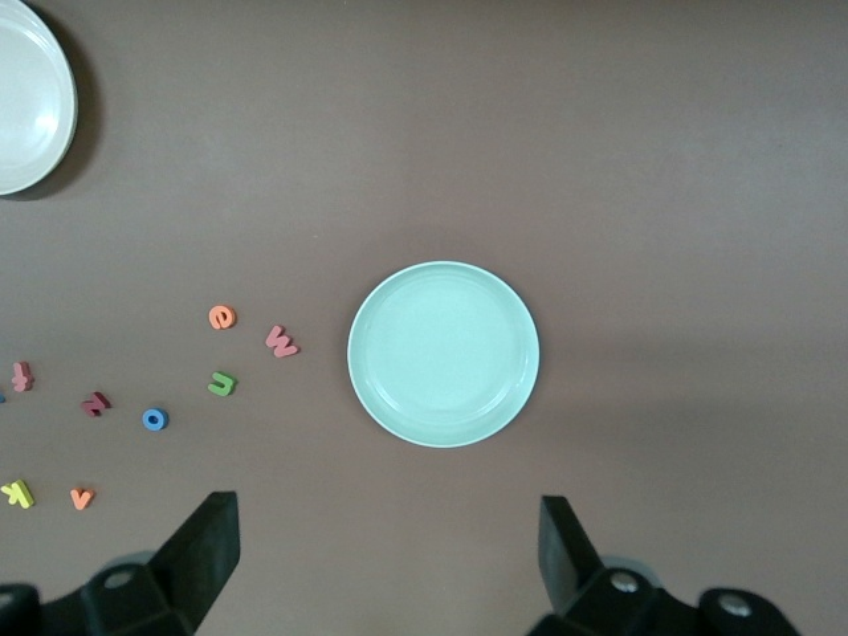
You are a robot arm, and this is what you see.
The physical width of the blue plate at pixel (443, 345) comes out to 20 cm.
